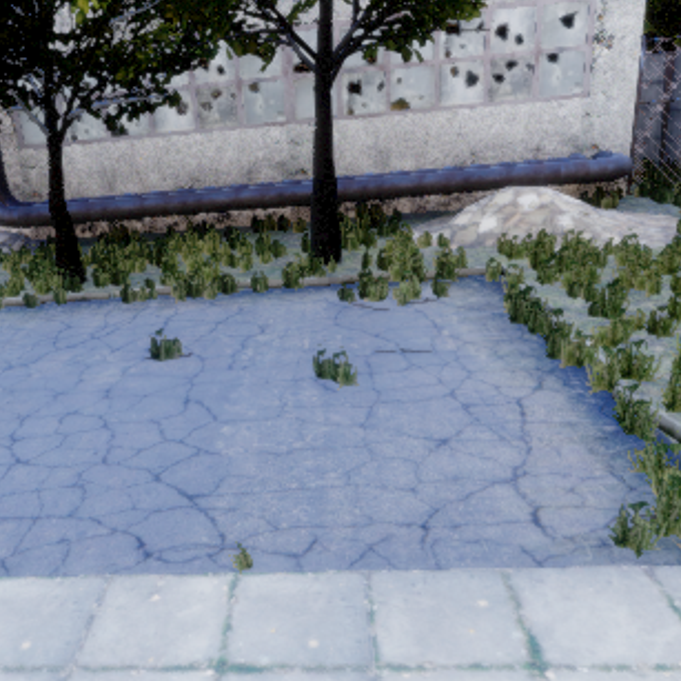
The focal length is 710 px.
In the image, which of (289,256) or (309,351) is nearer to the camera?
(309,351)

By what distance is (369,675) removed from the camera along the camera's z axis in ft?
14.3

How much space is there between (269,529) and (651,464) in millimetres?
3181

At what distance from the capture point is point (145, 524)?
6.00m

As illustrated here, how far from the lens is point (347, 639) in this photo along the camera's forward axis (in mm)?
4649

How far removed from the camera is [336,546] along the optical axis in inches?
223

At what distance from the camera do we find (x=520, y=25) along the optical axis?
30726 mm

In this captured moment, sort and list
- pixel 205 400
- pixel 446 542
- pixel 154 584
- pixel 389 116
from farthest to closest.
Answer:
pixel 389 116 → pixel 205 400 → pixel 446 542 → pixel 154 584

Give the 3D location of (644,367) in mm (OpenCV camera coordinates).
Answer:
(3321, 338, 8466)

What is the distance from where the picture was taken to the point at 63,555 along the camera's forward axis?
5571 mm

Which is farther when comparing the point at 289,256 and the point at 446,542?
the point at 289,256

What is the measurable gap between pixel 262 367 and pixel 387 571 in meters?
4.75

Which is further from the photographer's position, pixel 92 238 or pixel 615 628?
pixel 92 238

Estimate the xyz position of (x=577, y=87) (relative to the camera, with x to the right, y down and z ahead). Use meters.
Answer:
(7.31, -7.93, 24.40)

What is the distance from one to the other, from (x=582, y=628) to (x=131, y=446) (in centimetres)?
476

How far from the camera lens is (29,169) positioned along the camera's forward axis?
20454 millimetres

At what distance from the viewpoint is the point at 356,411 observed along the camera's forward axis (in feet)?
26.8

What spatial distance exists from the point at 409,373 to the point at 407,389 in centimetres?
52

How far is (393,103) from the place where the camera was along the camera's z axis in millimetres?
21474

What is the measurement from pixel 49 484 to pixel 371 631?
373 cm

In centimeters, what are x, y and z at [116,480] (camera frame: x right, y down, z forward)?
(-226, 141, 677)

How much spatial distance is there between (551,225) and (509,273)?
4.07 m

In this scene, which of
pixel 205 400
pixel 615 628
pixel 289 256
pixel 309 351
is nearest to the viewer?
pixel 615 628
